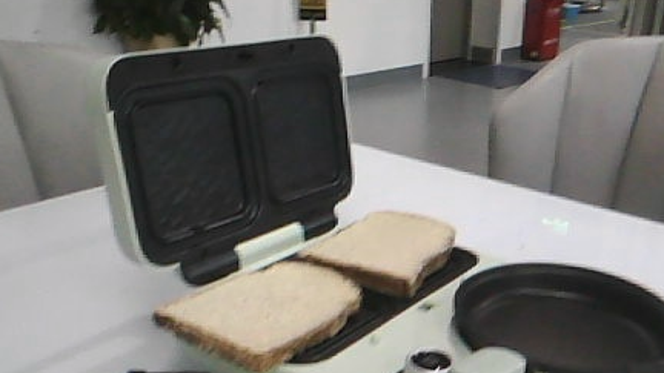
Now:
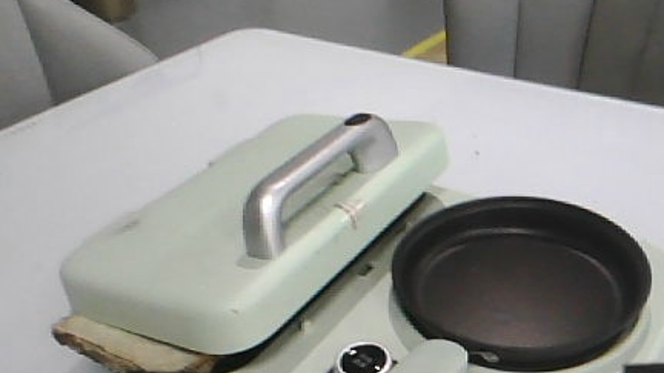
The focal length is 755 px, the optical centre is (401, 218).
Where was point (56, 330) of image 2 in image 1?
[157, 314]
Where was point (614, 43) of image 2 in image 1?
[643, 187]
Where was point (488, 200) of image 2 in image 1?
[537, 265]
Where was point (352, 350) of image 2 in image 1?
[420, 354]
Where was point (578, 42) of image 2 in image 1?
[610, 183]
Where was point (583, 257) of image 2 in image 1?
[623, 318]
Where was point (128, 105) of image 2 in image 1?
hidden
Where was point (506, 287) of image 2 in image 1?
[554, 332]
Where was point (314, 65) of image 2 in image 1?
[374, 166]
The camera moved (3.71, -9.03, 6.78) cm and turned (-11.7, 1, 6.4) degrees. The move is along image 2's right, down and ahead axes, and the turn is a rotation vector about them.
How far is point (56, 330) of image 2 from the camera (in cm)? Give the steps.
In image 1: (157, 314)
Lens distortion: small
Without the rotation = (157, 314) rotated by (11.7, -1, -6.4) degrees = (148, 187)
Disparity in y = 187 - 330 = -143 px
Pixels from centre = 187 - 218 = -31 px
Depth = (focal length * move down - pixels from centre * move ahead) / disparity = (755 * (-9.03) - (-31) * 6.78) / (-143) = (-6817.65 - (-210.18)) / (-143) = -6607.47 / (-143) = 46.2 cm
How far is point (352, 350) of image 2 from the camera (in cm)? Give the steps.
In image 1: (420, 354)
Lens distortion: small
Without the rotation = (420, 354) rotated by (11.7, -1, -6.4) degrees = (413, 196)
Disparity in y = 196 - 350 = -154 px
Pixels from centre = 196 - 218 = -22 px
Depth = (focal length * move down - pixels from centre * move ahead) / disparity = (755 * (-9.03) - (-22) * 6.78) / (-154) = (-6817.65 - (-149.16)) / (-154) = -6668.49 / (-154) = 43.3 cm
